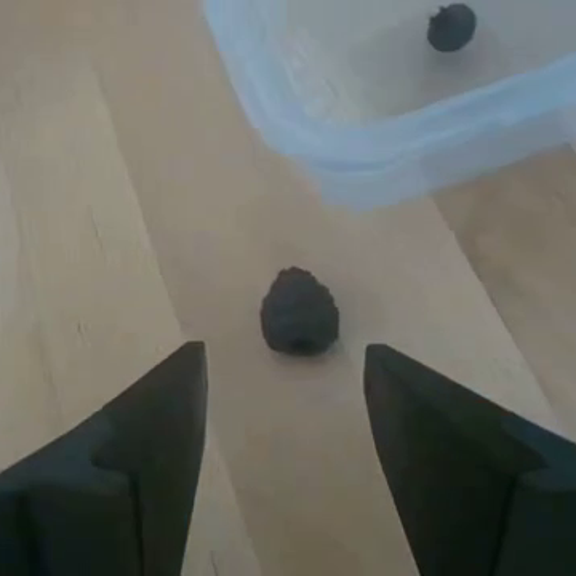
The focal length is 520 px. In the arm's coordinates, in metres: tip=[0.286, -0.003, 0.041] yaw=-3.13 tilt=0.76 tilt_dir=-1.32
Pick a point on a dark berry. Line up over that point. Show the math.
Dark berry: at (301, 312)
Where the gripper would land: (312, 406)
Gap right in the picture ≈ -0.001 m
Gap up in the picture ≈ 0.025 m
Picture right, in the arm's axes = (cos(yaw), sin(yaw)) = (cos(-3.13), sin(-3.13)) = (-1.000, -0.012)
Picture up, in the arm's axes = (-sin(yaw), cos(yaw)) = (0.012, -1.000)
Move = gap right * picture right + gap up * picture up = -0.001 * (-1.000, -0.012) + 0.025 * (0.012, -1.000) = (0.001, -0.025) m
Target = tip + move = (0.286, -0.003) + (0.001, -0.025) = (0.287, -0.028) m
Distance to move = sqrt(0.001^2 + (-0.025)^2) = 0.025 m
Lined up before moving (within 0.02 m)? 0.025 >= 0.02, so no
